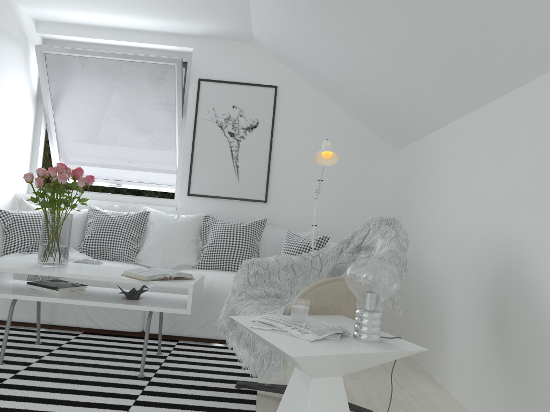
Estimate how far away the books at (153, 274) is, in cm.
268.3
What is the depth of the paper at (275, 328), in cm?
170.7
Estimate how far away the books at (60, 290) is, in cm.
272.8
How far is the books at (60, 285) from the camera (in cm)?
273.3
